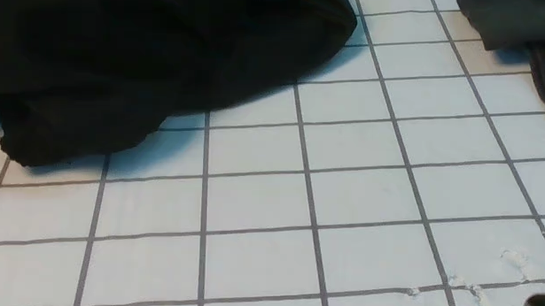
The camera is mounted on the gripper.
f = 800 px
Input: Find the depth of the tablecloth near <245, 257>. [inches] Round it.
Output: 13 in.
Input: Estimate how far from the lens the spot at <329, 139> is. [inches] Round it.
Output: 15 in.
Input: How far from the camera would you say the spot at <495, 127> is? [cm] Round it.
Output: 40 cm.
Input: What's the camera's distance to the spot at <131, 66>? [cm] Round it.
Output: 37 cm.
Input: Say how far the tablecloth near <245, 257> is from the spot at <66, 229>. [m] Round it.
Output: 0.08 m.
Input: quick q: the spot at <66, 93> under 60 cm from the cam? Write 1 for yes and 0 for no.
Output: 1
